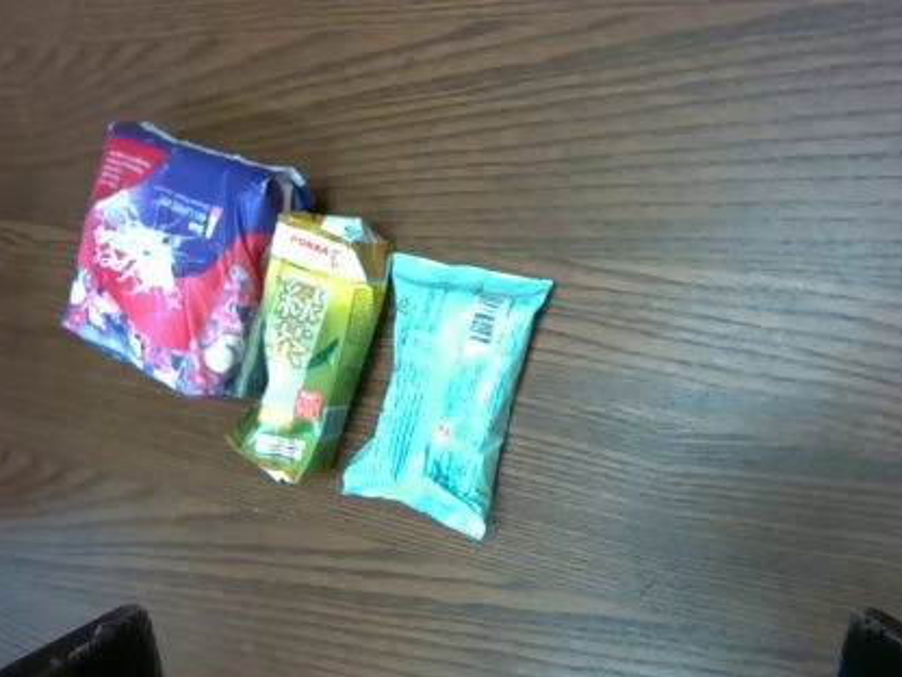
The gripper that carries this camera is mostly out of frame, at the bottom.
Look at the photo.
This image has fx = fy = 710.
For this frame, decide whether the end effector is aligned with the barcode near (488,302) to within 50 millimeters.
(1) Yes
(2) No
(1)
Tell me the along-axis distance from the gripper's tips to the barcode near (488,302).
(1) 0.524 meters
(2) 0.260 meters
(2)
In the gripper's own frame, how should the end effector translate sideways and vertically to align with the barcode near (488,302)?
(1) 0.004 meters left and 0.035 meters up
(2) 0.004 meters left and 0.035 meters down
(2)
